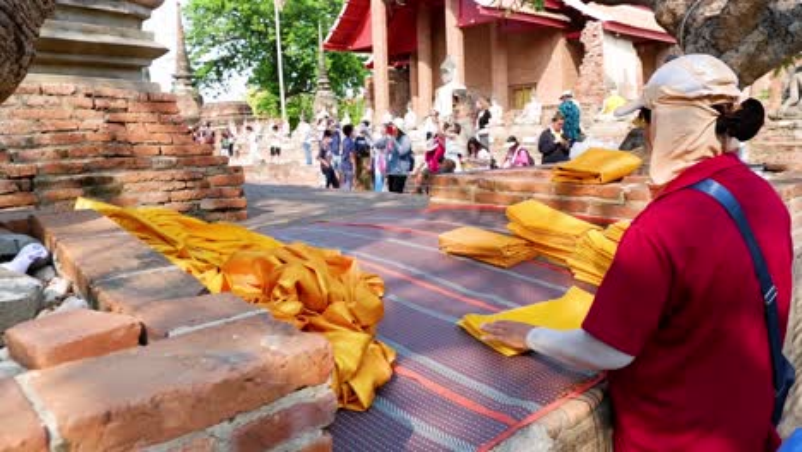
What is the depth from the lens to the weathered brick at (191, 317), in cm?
152.0
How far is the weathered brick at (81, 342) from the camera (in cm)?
132.4
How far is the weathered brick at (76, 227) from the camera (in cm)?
249.4
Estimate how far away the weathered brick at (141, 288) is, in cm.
173.2
